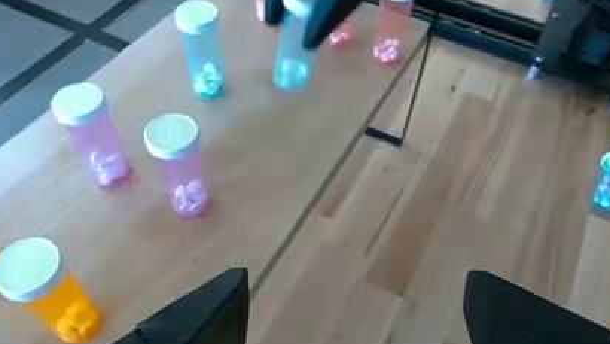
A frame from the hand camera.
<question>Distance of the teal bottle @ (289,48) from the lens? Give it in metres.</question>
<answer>0.299m</answer>
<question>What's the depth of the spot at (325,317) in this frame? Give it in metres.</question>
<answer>0.397m</answer>
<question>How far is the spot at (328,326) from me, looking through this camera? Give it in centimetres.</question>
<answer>39.2cm</answer>
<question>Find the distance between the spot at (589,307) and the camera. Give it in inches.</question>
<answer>15.9in</answer>
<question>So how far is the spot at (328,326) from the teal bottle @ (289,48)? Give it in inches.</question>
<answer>8.9in</answer>
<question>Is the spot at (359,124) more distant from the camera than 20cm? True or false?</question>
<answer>true</answer>
